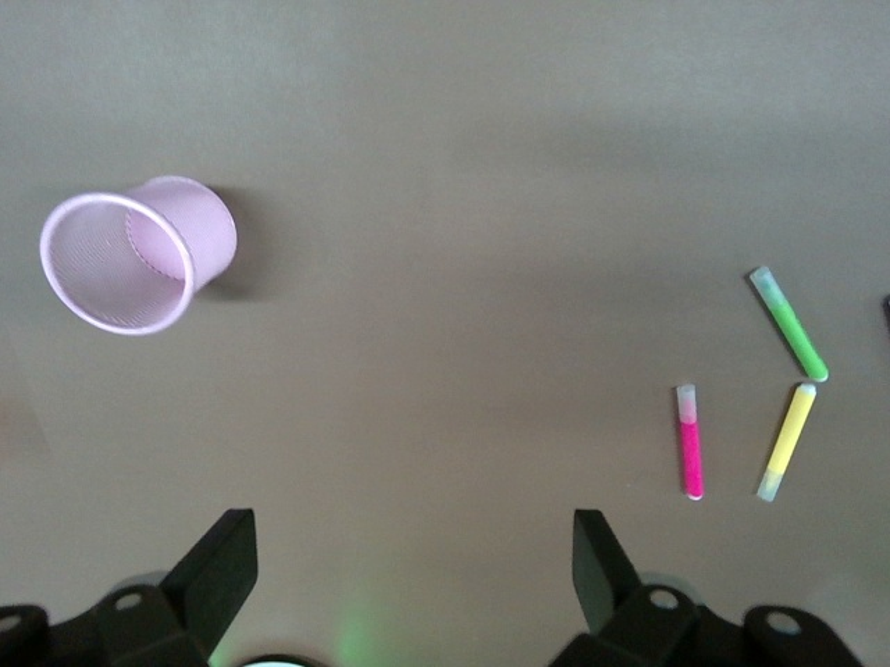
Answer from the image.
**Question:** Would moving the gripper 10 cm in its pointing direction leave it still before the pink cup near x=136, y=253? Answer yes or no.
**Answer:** Yes.

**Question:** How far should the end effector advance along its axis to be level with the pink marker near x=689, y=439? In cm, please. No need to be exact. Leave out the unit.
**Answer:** 34

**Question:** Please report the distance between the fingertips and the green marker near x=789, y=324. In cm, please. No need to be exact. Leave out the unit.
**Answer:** 43

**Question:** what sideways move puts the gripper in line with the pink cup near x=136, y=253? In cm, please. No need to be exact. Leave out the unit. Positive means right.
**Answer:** -23

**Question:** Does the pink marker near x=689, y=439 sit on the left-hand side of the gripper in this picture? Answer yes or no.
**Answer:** No.

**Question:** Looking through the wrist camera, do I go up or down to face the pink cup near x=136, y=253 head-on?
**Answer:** up

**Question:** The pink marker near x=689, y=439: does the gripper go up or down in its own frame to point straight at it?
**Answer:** down

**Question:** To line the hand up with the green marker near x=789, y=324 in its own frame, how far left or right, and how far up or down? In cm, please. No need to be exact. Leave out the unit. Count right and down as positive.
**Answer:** [30, -5]

